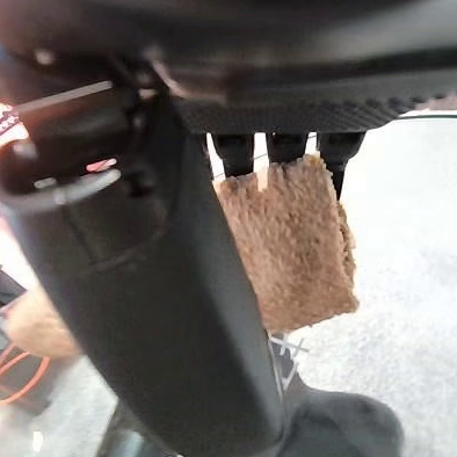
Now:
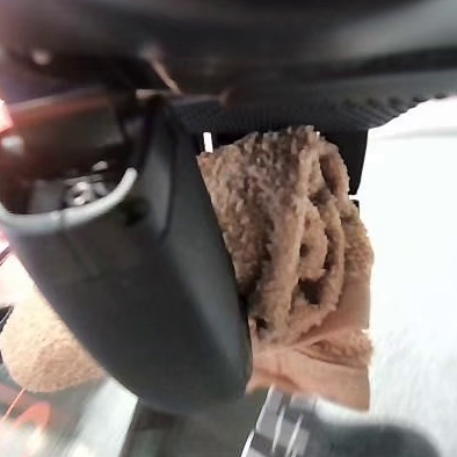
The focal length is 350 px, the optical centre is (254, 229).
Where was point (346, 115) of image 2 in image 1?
on the gripper
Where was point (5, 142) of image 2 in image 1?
on the gripper
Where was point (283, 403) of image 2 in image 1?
hidden
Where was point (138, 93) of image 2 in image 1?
on the gripper
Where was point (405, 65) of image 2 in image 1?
on the gripper
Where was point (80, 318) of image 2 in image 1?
on the gripper
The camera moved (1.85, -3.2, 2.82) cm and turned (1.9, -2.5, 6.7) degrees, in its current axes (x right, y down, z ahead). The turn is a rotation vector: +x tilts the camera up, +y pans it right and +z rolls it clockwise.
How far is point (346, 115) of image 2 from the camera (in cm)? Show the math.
Match in image 1: it moves with the camera, so can't triangulate
Estimated depth ≈ 7.3 cm
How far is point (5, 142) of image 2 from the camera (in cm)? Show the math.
Match in image 1: it moves with the camera, so can't triangulate
Estimated depth ≈ 5.5 cm
